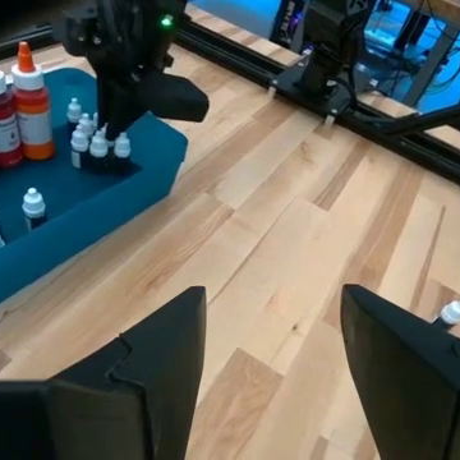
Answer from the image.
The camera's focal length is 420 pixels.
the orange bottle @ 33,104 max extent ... 11.7cm
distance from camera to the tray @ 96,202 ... 35.8cm
